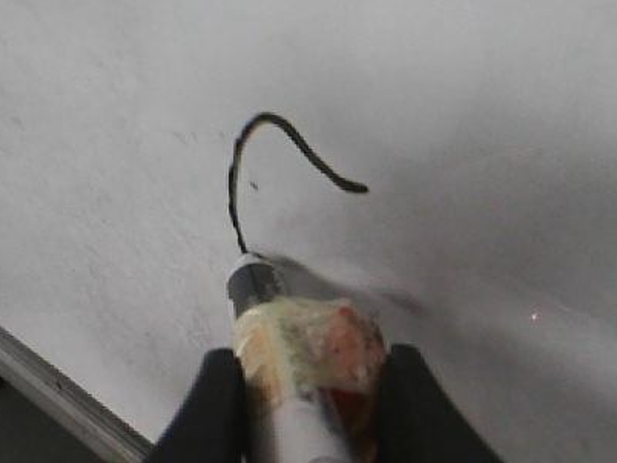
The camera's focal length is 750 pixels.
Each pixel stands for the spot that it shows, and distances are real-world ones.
The spot at pixel (545,353) and the spot at pixel (0,11) sit about 0.186 metres from each other.
The spot at pixel (499,388) appears at a camera distance of 0.180 metres.
From the lens, the spot at pixel (596,351) is about 0.163 metres away.
Measured from the camera, the spot at pixel (0,11) is 0.230 metres away.
